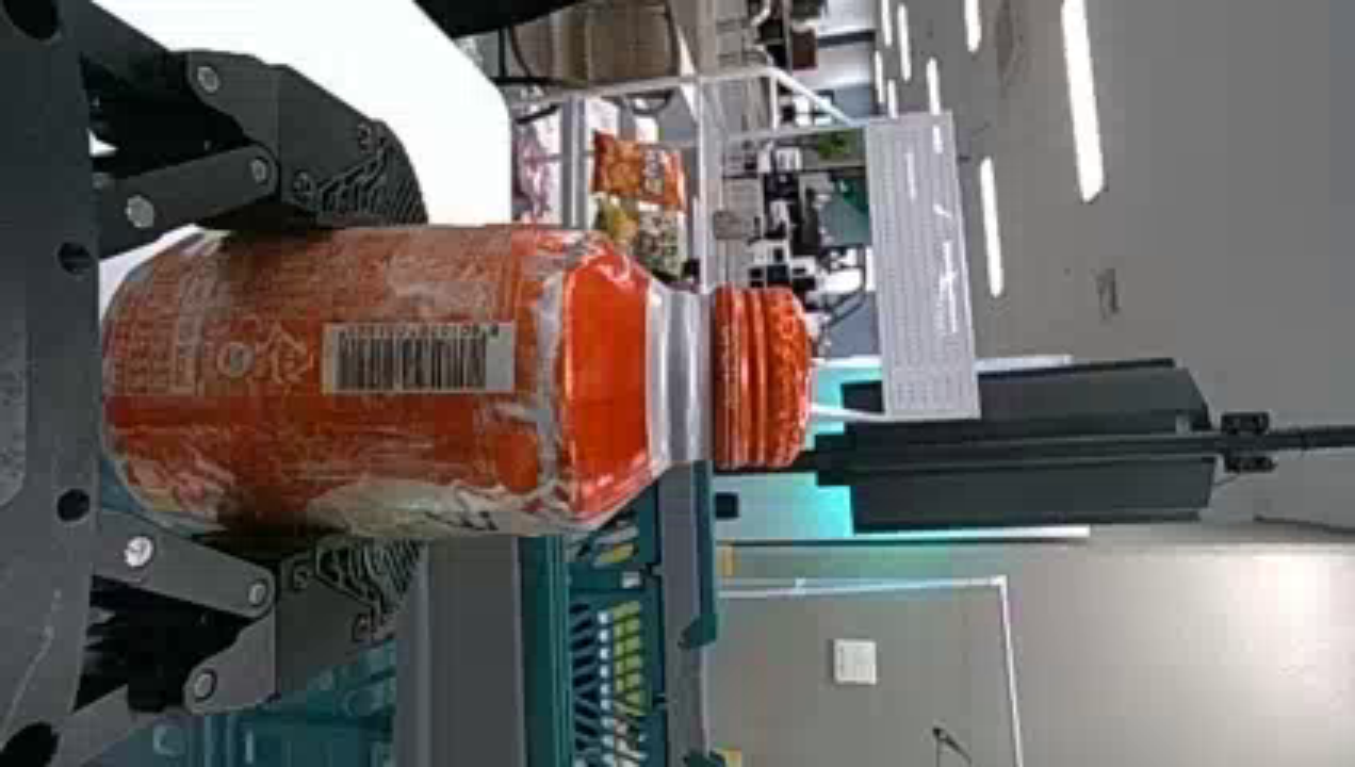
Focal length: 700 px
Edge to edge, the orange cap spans 19 millimeters.
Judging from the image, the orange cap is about 37 millimeters long.
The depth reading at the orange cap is 142 millimeters.
